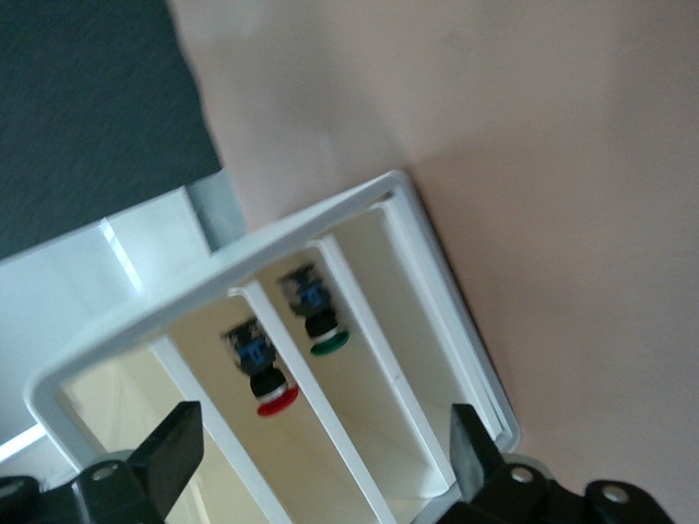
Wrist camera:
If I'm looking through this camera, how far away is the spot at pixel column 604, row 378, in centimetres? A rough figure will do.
I'd say 30 cm.

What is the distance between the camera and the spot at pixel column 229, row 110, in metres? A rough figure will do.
The depth is 0.58 m.

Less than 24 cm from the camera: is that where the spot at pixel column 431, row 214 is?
no

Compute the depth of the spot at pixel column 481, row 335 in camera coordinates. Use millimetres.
Roughly 387 mm.

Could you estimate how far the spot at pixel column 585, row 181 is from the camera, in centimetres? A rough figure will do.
Close to 24 cm.

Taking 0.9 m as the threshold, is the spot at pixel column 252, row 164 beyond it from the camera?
no

